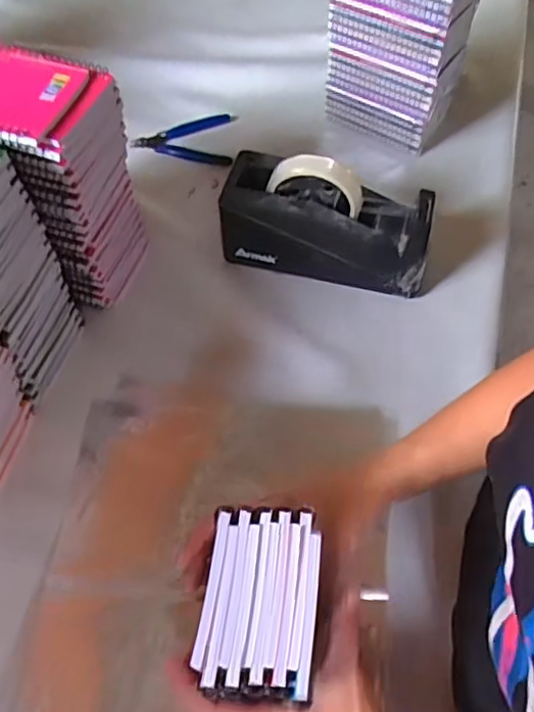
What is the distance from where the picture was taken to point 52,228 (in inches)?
19.28

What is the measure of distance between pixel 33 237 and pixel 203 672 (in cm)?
32.6

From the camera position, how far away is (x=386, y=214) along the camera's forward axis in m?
0.543

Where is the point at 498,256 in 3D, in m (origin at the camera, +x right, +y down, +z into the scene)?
(0.237, -0.102, 0.598)

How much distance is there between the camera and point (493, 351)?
560 mm

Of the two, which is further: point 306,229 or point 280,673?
point 306,229

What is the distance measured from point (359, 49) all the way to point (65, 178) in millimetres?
366

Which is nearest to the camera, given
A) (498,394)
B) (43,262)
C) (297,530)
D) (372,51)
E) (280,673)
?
(280,673)

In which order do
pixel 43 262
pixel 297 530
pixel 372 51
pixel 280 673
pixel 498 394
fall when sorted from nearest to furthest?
1. pixel 280 673
2. pixel 297 530
3. pixel 498 394
4. pixel 43 262
5. pixel 372 51

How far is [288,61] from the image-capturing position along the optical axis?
774mm

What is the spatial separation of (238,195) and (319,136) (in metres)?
0.248

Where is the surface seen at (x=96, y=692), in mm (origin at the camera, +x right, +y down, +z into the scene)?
(-116, 229, 429)

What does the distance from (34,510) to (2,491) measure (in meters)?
0.030

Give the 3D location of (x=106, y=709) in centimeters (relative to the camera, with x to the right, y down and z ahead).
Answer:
(-10.8, 23.8, 42.4)

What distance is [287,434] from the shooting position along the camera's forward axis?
1.718ft

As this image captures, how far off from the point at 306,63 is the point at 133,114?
0.799 ft

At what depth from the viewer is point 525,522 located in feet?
0.923

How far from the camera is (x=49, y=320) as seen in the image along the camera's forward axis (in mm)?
521

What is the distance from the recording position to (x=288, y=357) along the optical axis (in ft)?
1.864

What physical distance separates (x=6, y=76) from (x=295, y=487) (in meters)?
0.396

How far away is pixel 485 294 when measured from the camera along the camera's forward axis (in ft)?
1.903

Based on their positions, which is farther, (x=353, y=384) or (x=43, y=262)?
(x=353, y=384)
